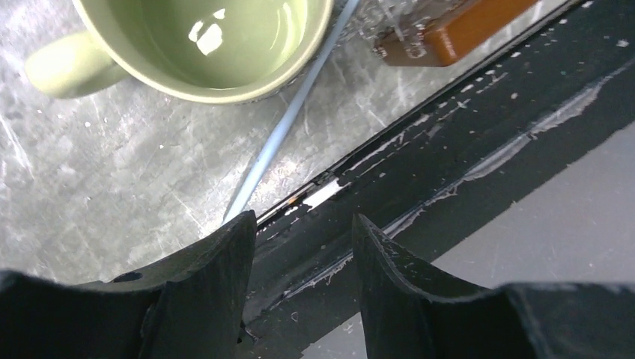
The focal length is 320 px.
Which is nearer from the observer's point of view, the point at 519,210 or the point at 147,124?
the point at 147,124

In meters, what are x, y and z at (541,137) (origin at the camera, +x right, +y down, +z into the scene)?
(0.181, -0.036, 0.259)

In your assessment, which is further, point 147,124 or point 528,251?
point 528,251

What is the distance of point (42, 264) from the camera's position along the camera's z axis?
22.6 cm

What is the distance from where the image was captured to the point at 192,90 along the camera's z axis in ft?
0.401

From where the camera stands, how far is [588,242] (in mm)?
309

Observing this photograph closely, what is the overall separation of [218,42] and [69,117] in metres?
0.104

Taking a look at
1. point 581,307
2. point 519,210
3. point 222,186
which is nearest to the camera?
point 581,307

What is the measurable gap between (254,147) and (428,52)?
126 millimetres

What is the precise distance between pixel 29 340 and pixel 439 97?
24.8 centimetres

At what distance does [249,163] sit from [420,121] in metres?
0.129

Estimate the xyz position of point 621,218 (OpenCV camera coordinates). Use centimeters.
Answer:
(29.1, 3.6, 30.6)

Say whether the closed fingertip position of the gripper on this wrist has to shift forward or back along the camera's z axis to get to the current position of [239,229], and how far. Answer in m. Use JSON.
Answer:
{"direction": "back", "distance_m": 0.031}

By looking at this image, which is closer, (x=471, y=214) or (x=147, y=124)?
(x=147, y=124)

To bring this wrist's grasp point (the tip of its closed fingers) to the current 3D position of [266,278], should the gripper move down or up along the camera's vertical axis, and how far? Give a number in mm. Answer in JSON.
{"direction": "down", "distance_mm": 61}

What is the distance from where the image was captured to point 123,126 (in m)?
0.205

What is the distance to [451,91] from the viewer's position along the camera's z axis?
0.778 feet

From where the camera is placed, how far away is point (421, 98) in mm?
234

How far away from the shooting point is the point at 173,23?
18.4 centimetres

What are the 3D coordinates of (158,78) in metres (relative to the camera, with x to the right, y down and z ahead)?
(-0.059, -0.039, 0.120)

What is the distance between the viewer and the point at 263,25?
0.198 m

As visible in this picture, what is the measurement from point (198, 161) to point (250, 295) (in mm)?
118

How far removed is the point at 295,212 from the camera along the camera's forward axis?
0.246 metres

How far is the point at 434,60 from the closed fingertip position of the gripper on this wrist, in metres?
0.099

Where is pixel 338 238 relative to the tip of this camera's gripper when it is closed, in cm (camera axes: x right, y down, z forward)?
(2.3, 2.8, 11.0)

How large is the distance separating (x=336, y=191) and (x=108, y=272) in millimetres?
179

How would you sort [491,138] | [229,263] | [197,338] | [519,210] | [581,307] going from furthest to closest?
[519,210] > [491,138] > [229,263] > [197,338] > [581,307]
